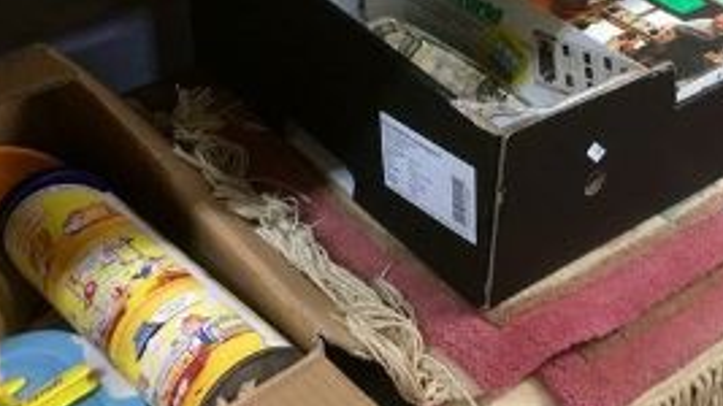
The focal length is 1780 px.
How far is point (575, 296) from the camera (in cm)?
140.7
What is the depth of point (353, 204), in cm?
147.8
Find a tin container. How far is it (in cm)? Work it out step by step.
Position in the image: (136, 296)
Endpoints: (12, 190), (250, 385)
Size in the image = √((250 - 12)² + (385 - 190)²) = 308 px
Actual size ≈ 23.2 cm
Depth = focal length × actual size / size in the image = 1780 × 23.2 / 308 = 134.1 cm
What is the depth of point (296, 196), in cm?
148.2
